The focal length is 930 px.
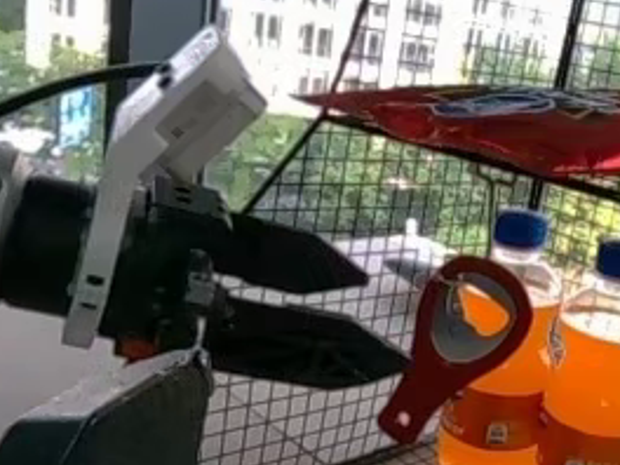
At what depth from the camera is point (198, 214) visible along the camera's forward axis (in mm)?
347

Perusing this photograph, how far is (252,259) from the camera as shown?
0.38m

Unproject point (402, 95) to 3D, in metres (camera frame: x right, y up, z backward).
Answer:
(0.038, 0.055, -0.374)

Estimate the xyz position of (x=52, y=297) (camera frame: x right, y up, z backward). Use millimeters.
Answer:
(-87, -23, -334)

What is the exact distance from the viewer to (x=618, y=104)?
0.40 meters

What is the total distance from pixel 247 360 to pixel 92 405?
28.4 cm

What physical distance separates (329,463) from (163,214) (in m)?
0.23

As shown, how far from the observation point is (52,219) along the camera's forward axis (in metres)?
0.33

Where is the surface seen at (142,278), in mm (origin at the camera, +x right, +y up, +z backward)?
(-57, -16, -334)

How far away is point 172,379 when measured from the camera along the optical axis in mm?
95

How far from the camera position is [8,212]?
32.3 cm

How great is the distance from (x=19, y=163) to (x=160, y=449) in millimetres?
258

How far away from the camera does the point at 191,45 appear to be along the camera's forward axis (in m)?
0.34

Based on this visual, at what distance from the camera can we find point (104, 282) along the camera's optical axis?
1.069ft

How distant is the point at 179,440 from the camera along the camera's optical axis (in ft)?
0.32
